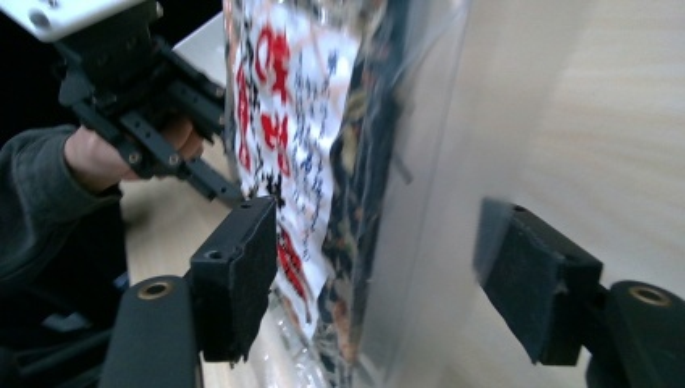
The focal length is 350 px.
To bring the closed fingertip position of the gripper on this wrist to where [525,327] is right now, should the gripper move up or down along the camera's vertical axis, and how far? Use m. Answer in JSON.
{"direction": "down", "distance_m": 0.023}

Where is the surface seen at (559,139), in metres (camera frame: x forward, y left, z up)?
(0.196, -0.122, 0.030)

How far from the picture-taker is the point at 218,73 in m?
0.492

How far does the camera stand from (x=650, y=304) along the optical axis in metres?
0.061

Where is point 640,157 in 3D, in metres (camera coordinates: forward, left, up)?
(0.168, -0.144, 0.017)

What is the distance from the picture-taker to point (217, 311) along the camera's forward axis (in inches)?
2.72

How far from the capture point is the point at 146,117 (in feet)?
0.732

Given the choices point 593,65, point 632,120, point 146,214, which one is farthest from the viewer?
point 146,214

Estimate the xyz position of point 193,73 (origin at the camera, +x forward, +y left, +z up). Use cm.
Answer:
(22.7, 9.7, 7.8)

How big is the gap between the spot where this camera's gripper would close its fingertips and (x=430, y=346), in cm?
8.6

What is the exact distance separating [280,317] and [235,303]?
5.85 inches

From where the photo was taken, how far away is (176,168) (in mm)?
206

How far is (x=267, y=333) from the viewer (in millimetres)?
205

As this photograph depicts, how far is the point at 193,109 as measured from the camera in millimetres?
223

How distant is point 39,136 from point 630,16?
1.534 feet

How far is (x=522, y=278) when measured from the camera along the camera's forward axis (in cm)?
7.9

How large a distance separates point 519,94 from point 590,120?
44mm

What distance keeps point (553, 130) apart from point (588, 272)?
16.4 cm

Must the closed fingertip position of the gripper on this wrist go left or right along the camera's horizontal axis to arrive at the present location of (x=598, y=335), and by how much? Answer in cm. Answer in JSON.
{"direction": "right", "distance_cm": 3.9}

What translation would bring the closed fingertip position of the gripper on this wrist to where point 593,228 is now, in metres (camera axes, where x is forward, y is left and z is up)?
(0.045, -0.105, -0.009)

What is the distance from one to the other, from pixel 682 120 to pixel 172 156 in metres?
0.268

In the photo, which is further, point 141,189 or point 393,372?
point 141,189

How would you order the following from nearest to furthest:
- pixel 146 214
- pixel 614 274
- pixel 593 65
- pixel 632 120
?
pixel 614 274 < pixel 632 120 < pixel 593 65 < pixel 146 214

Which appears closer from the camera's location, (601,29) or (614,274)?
(614,274)

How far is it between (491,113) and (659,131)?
0.082 meters

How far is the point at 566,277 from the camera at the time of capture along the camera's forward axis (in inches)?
2.62

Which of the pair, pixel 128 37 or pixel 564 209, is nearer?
pixel 564 209
